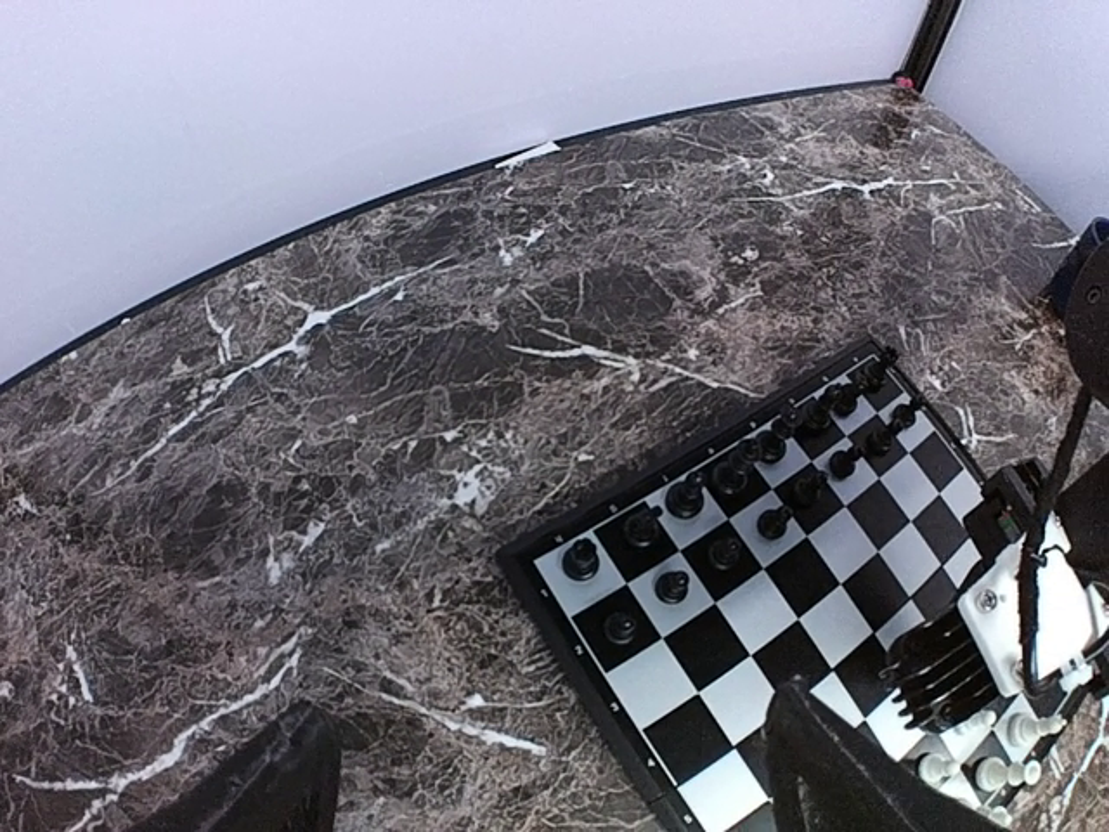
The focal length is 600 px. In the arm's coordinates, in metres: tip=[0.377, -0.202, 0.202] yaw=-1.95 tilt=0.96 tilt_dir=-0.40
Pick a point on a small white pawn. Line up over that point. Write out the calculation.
Small white pawn: pixel (933, 767)
Going straight down, the gripper lands at: (541, 738)
Error right in the picture: about 0.195 m
Error up in the picture: about -0.042 m
Picture right, in the arm's axes = (cos(yaw), sin(yaw)) = (cos(-1.95), sin(-1.95)) = (-0.370, -0.929)
Picture up, in the arm's axes = (-sin(yaw), cos(yaw)) = (0.929, -0.370)
Move = error right * picture right + error up * picture up = 0.195 * (-0.370, -0.929) + (-0.042) * (0.929, -0.370) = (-0.111, -0.166) m
Goal = tip + move = (0.377, -0.202) + (-0.111, -0.166) = (0.266, -0.368) m
Length of the move = sqrt((-0.111)^2 + (-0.166)^2) = 0.200 m
Lined up before the move (within 0.02 m)? 0.200 >= 0.02, so no
